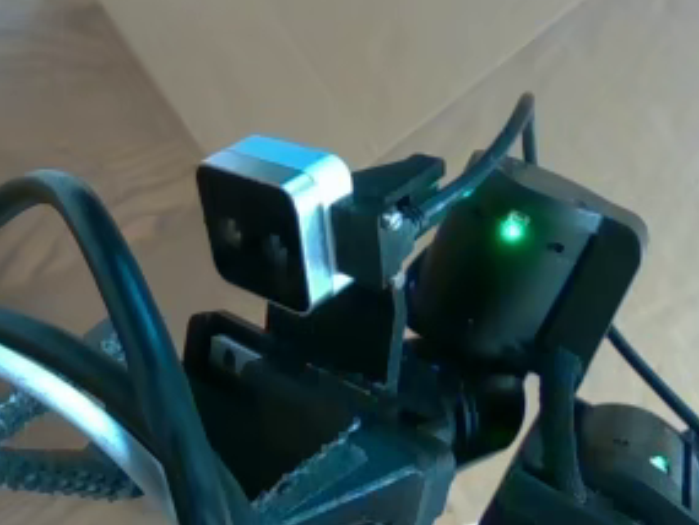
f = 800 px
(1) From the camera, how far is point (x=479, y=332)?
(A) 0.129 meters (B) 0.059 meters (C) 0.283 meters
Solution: C
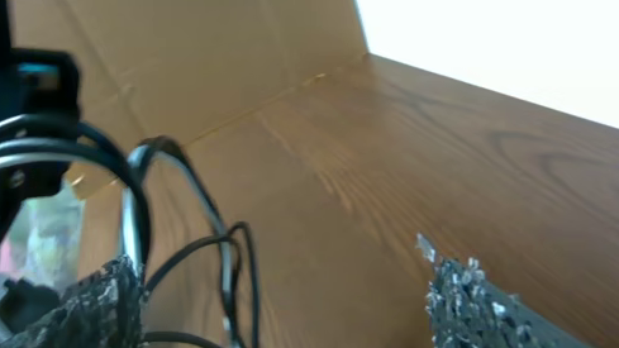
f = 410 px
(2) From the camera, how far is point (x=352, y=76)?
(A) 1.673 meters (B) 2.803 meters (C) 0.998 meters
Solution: C
